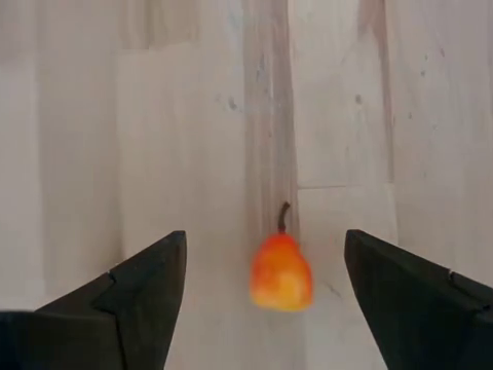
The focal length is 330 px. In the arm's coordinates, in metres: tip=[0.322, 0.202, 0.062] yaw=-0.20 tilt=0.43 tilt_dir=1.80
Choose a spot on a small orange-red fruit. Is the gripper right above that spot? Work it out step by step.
Small orange-red fruit: pixel (279, 271)
Spot straight below the gripper: (275, 228)
Offset right in the picture ≈ 0.003 m
Offset up in the picture ≈ -0.017 m
Picture right, in the arm's axes = (cos(yaw), sin(yaw)) = (cos(-0.20), sin(-0.20)) = (0.980, -0.199)
Picture up, in the arm's axes = (-sin(yaw), cos(yaw)) = (0.199, 0.980)
Move = offset right * picture right + offset up * picture up = 0.003 * (0.980, -0.199) + (-0.017) * (0.199, 0.980) = (0.000, -0.017) m
Target = tip + move = (0.322, 0.202) + (0.000, -0.017) = (0.322, 0.185) m
Length of the move = sqrt(0.000^2 + (-0.017)^2) = 0.017 m
Lined up (within 0.02 m)? 0.017 < 0.02, so yes
